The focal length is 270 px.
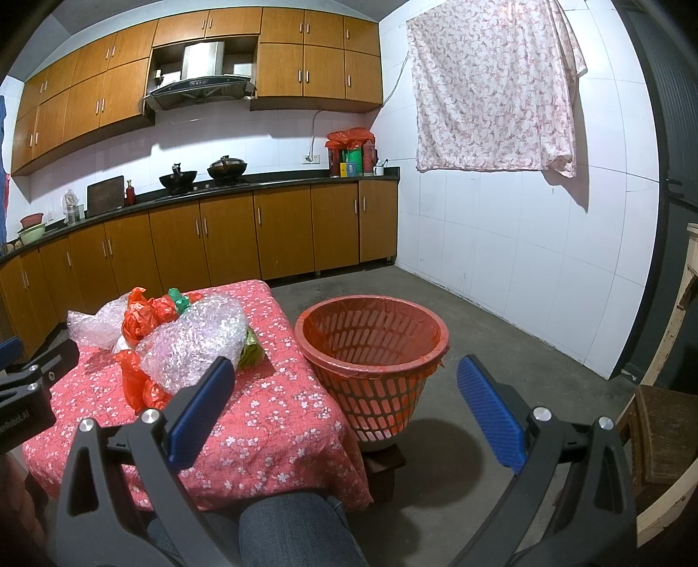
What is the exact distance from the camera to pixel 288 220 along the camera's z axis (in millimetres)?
1827

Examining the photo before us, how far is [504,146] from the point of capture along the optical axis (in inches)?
44.61

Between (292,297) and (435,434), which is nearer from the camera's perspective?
(435,434)

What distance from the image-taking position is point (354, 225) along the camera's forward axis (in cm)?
205.1

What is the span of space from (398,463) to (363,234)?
5.971 feet

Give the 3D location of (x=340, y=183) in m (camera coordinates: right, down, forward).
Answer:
(-0.048, -0.751, 1.896)

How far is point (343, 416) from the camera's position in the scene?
307 mm

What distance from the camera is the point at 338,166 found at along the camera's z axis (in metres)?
2.244

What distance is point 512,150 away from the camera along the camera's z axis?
1.093m

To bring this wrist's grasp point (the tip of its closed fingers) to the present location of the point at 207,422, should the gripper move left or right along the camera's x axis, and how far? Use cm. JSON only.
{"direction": "left", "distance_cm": 5.2}

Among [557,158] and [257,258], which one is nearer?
[557,158]

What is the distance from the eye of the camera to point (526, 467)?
46 mm

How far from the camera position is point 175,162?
1740 millimetres

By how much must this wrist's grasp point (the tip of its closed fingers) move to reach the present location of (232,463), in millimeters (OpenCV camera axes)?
(-126, 159, 94)

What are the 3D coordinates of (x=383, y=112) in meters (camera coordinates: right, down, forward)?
(0.320, -1.534, 2.020)

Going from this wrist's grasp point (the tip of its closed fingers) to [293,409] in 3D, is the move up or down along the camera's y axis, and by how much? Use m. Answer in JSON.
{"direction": "down", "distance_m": 0.116}

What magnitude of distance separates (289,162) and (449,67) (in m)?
1.561

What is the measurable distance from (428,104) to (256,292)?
5.822 ft

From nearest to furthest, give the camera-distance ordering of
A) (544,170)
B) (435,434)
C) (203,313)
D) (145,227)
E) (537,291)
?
(203,313), (435,434), (544,170), (537,291), (145,227)

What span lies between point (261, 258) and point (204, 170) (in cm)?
97.8

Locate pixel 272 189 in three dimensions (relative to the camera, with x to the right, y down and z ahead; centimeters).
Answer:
(-51.5, -65.2, 170.4)

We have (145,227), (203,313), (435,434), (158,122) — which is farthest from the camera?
(158,122)

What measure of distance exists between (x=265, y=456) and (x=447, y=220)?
1.747 meters

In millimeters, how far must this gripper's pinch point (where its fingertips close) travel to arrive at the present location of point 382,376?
251

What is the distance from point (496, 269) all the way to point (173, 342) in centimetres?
155.9

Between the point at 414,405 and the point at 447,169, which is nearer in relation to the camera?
the point at 414,405

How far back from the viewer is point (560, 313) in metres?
1.031
